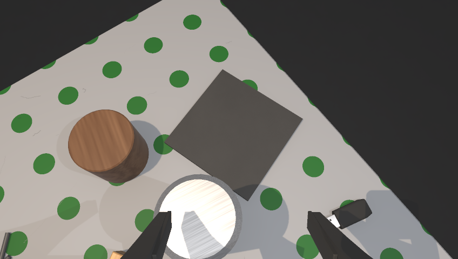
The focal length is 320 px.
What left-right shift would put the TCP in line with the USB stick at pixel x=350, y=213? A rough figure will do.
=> 0.11 metres to the right
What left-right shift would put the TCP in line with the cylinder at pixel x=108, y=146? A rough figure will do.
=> 0.11 metres to the left
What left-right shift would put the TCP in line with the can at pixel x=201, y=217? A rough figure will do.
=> 0.02 metres to the left
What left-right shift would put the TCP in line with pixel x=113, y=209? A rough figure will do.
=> 0.12 metres to the left
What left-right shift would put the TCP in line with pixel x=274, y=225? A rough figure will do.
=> 0.04 metres to the right
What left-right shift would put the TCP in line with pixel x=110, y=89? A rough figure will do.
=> 0.13 metres to the left
